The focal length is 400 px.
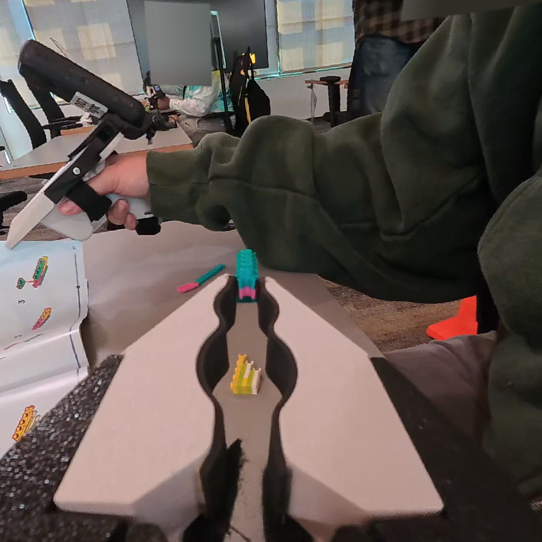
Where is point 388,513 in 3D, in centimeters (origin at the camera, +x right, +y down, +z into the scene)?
(1.9, 3.9, 6.0)

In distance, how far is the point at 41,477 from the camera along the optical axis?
6.1 centimetres

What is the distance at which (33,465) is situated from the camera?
0.206ft

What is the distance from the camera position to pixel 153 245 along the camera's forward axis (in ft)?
1.738

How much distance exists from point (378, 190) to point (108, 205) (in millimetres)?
259

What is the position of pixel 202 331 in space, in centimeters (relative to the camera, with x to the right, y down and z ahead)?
(-1.8, 1.7, 10.2)

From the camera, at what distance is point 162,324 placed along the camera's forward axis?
10.4cm

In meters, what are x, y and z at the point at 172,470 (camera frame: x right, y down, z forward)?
(-0.017, 0.035, 0.063)

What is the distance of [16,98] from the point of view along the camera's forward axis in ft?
9.721

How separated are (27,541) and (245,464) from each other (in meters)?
0.168

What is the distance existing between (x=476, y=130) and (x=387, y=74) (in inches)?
75.99

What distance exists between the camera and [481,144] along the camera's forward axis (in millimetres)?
301

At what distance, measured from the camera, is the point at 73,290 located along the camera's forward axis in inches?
14.33

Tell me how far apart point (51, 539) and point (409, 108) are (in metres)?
0.352

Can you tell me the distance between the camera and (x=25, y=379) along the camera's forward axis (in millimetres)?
275

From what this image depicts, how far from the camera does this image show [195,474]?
6.4 centimetres
